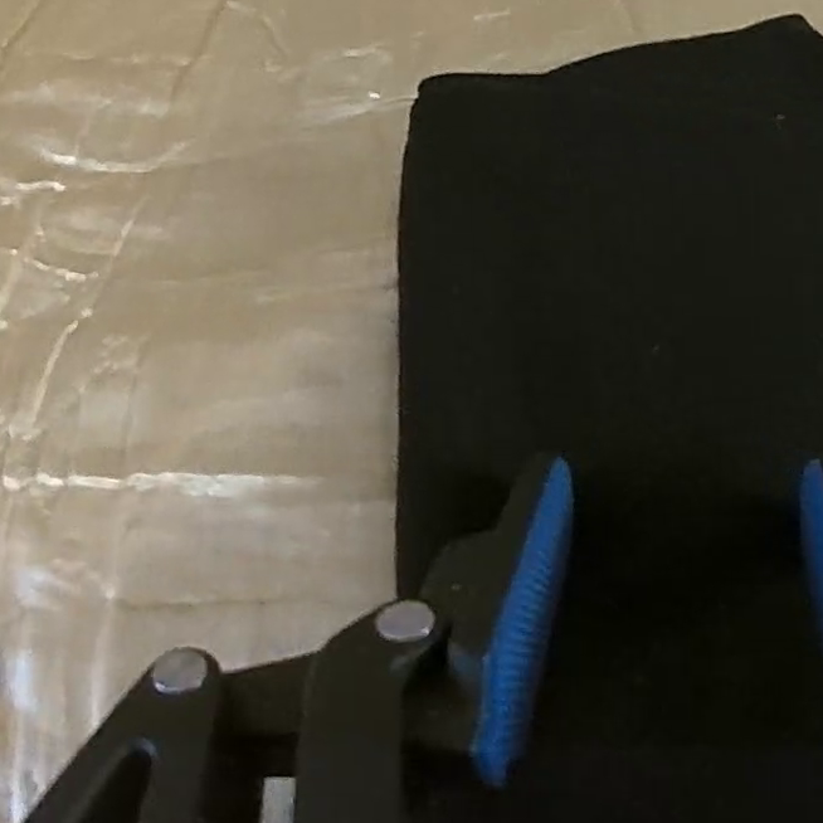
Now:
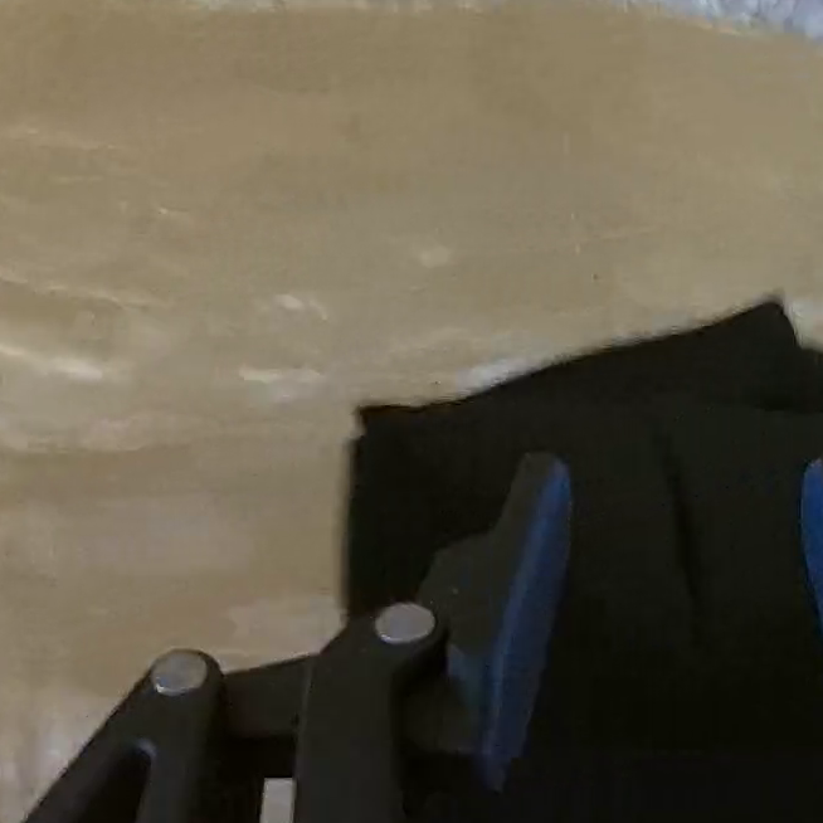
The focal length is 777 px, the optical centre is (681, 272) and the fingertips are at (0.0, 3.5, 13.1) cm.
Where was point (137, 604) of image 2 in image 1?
[186, 287]
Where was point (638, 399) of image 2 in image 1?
[679, 110]
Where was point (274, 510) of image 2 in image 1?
[332, 194]
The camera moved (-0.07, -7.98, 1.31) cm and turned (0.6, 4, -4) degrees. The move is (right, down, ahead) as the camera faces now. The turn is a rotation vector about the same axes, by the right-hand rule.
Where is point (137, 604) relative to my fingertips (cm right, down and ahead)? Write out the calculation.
Same point in image 1: (186, 287)
Lens distortion: too large to triangulate
Depth by eye ≈ 12.5 cm
Right of the camera ≈ -11.6 cm
Down from the camera ≈ 7.1 cm
From the fingertips = (right, down, depth) - fingertips = (-11.6, 7.1, 12.5) - (0.0, 3.5, 13.1) = (-11.6, 3.6, -0.6) cm
If I closed now, would that point be between the fingertips? no
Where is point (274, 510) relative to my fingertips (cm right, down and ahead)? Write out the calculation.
Same point in image 1: (332, 194)
Lens distortion: too large to triangulate
Depth by eye ≈ 15.2 cm
Right of the camera ≈ -9.1 cm
Down from the camera ≈ 5.3 cm
From the fingertips = (right, down, depth) - fingertips = (-9.1, 5.3, 15.2) - (0.0, 3.5, 13.1) = (-9.1, 1.8, 2.1) cm
If I closed now, would that point be between the fingertips? no
